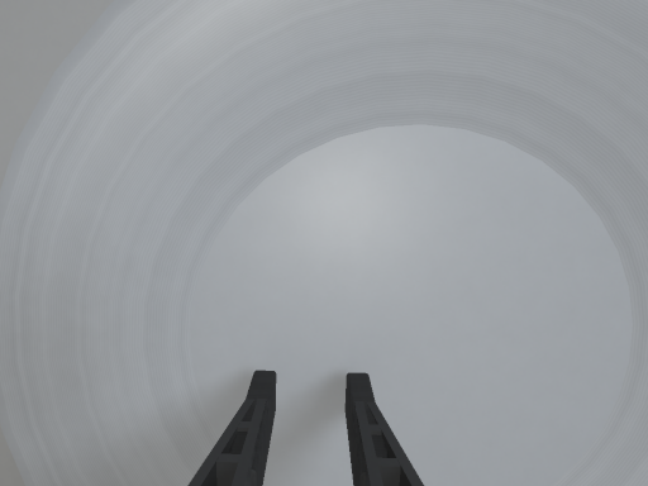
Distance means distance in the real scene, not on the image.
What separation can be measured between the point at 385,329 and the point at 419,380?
2.1 centimetres

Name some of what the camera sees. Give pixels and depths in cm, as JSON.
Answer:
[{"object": "plate", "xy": [380, 236], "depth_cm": 12.5}]

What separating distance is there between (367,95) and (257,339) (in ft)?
0.273

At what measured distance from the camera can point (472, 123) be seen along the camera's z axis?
0.118 metres

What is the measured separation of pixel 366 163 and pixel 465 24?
0.043 metres

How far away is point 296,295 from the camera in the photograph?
0.129 metres

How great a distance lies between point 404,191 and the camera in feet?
0.403

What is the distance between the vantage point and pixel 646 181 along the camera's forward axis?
0.116m

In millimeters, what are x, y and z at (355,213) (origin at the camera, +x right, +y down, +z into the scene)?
(9, -9, 124)

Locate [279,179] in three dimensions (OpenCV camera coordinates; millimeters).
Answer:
(-14, -19, 123)

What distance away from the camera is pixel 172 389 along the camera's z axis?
0.437 ft

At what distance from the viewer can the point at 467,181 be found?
0.400 feet

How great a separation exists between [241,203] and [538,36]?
0.092 meters

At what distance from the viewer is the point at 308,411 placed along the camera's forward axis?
0.446 ft

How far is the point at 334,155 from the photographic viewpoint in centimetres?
12.1
